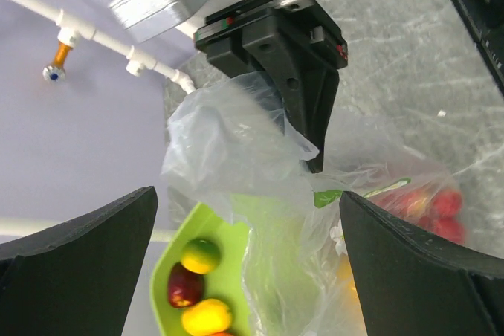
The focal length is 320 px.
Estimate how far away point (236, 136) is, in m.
0.18
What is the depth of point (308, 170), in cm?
23.7
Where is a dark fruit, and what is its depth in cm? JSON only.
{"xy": [186, 282], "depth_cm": 63.5}
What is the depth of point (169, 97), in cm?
91.5
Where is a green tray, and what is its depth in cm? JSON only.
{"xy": [203, 224], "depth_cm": 66.2}
